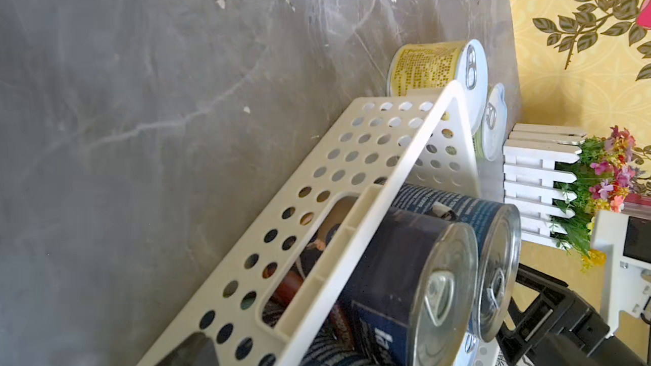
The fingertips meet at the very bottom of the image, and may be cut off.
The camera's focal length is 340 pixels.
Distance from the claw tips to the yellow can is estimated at 21.8 cm.
